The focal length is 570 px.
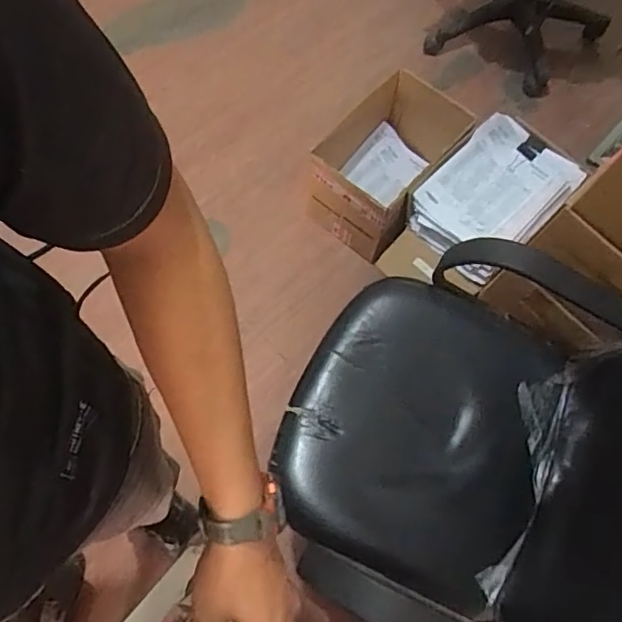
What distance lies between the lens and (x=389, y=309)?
3.625ft

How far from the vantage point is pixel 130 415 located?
0.534 m

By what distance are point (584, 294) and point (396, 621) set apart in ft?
1.901

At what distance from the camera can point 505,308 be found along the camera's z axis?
1.181 metres

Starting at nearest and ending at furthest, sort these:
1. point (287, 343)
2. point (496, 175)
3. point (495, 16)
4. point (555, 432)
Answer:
point (555, 432) → point (496, 175) → point (287, 343) → point (495, 16)

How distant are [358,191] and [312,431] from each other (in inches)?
23.32

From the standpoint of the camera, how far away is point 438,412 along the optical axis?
1054 millimetres

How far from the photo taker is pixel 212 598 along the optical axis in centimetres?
47.9

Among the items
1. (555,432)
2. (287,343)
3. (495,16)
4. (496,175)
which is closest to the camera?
(555,432)

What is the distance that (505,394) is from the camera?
1062mm

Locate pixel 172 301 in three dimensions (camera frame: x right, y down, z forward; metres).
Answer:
(-0.099, -0.007, 0.406)

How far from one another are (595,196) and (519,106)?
3.484 feet

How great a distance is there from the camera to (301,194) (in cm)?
158.4

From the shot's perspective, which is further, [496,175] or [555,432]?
[496,175]

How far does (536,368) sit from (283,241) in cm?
81.0

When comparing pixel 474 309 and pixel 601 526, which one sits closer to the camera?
pixel 601 526

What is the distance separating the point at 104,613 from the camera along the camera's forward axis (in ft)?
4.222

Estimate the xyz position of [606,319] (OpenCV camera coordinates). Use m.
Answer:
(0.486, 0.013, 0.953)

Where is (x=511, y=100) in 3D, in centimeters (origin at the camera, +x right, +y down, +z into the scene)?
(64.2, -67.4, 180.9)

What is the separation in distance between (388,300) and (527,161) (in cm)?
54.7

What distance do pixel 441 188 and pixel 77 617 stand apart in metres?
1.282

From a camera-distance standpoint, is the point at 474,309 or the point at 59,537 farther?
the point at 474,309

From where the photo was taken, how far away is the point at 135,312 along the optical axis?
0.423 meters
